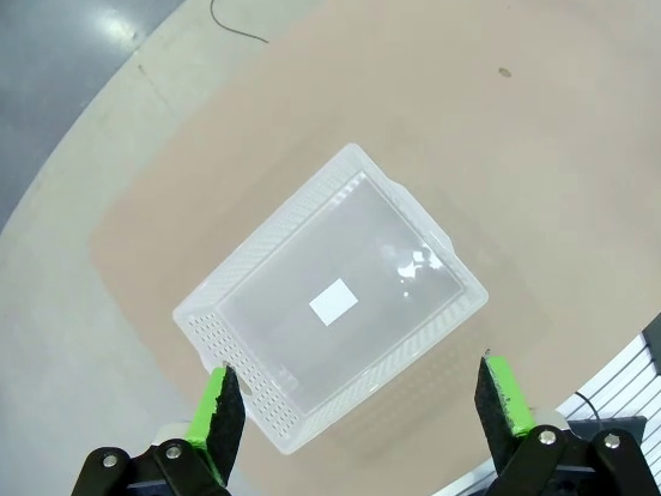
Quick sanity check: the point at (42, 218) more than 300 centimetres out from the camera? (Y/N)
N
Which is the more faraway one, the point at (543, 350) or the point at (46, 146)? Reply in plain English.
My answer is the point at (46, 146).
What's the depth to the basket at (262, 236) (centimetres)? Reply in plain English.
That's 47.6 centimetres.
